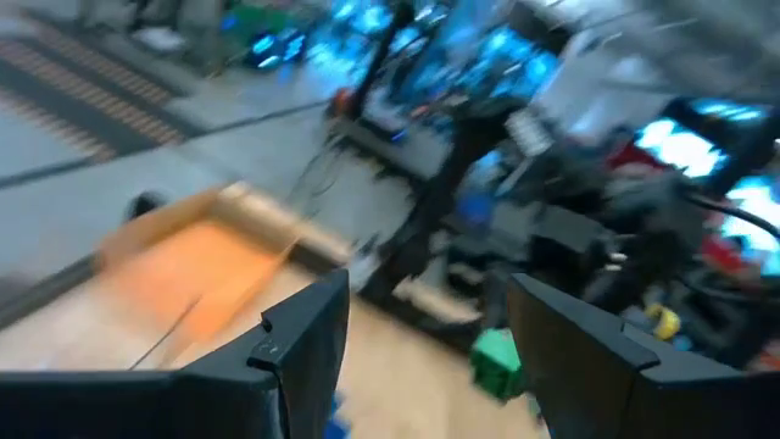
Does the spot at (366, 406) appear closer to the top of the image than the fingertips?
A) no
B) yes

A

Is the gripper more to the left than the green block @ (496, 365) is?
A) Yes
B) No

A

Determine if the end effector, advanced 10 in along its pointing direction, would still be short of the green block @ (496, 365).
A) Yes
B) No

B

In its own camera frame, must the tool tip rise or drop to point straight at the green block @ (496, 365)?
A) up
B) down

B

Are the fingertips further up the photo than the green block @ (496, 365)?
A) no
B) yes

B

